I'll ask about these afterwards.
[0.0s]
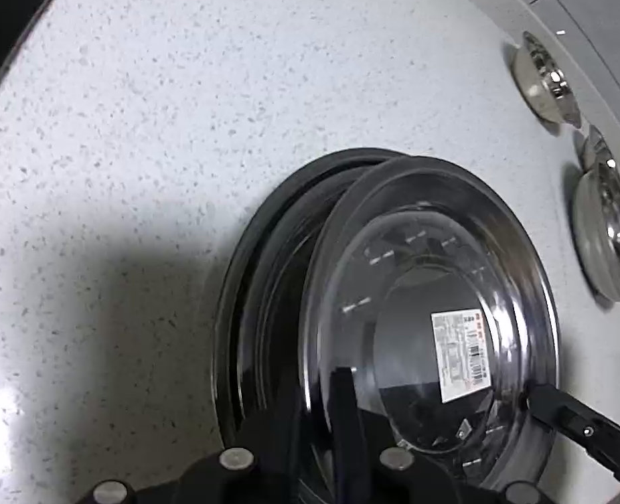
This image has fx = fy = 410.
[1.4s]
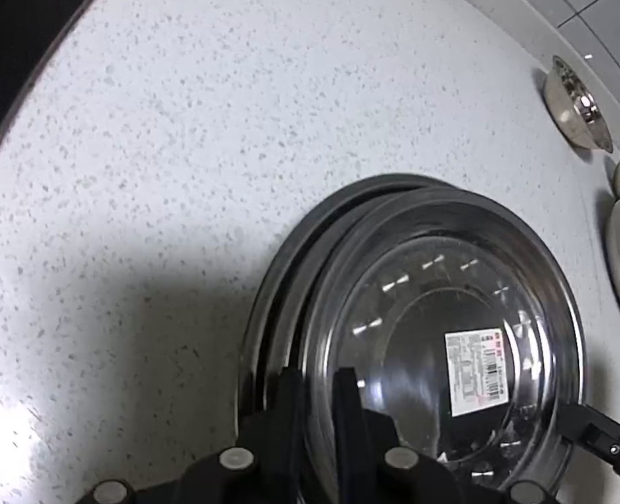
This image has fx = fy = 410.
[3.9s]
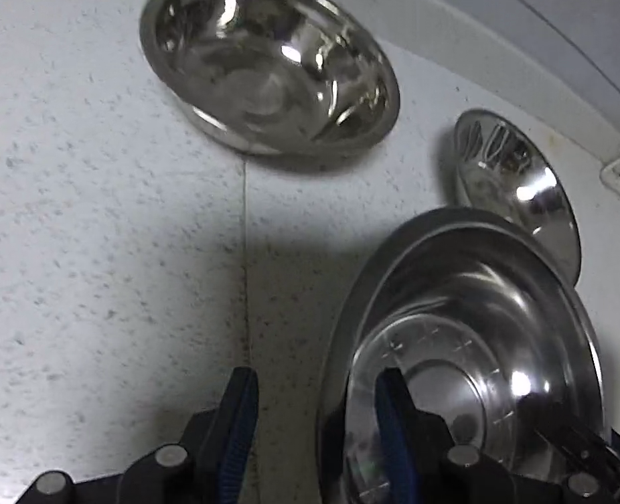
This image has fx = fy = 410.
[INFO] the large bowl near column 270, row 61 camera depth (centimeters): 19
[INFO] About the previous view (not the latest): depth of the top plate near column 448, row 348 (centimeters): 17
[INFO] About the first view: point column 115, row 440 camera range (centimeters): 12
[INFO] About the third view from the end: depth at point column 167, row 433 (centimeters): 13
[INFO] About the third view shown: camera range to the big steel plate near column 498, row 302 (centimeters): 18
